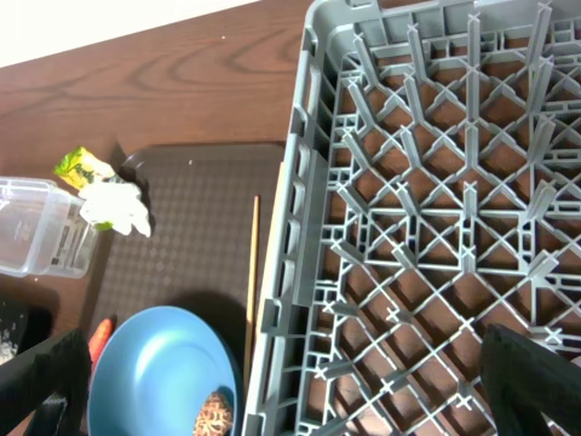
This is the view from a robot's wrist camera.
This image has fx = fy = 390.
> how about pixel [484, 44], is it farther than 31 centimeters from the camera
yes
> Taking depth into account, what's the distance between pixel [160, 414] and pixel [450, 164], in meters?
0.438 meters
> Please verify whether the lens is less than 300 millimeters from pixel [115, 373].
no
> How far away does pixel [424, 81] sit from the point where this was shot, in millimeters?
432 millimeters
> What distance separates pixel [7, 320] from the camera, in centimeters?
61.8 centimeters
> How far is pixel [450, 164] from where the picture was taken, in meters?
0.401 meters
